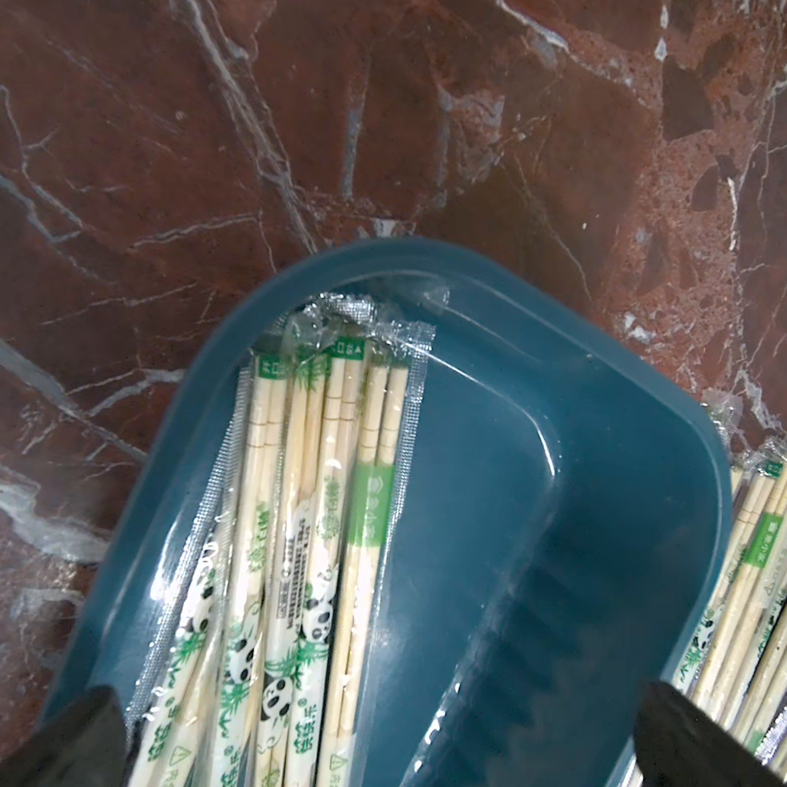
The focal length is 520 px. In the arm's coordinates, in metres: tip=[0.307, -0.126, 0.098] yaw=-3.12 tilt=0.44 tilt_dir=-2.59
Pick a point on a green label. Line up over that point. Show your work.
Green label: pixel (372, 477)
Where the gripper would land: (292, 542)
Offset right in the image ≈ 0.027 m
Offset up in the image ≈ 0.014 m
Image right, in the arm's axes = (cos(yaw), sin(yaw)) = (cos(-3.12), sin(-3.12)) = (-1.000, -0.022)
Image up, in the arm's axes = (-sin(yaw), cos(yaw)) = (0.022, -1.000)
Move = offset right * image right + offset up * image up = 0.027 * (-1.000, -0.022) + 0.014 * (0.022, -1.000) = (-0.027, -0.015) m
Goal = tip + move = (0.307, -0.126) + (-0.027, -0.015) = (0.280, -0.141) m
Distance to move = sqrt((-0.027)^2 + (-0.015)^2) = 0.031 m
Lined up before the move (within 0.02 m)? 0.031 >= 0.02, so no
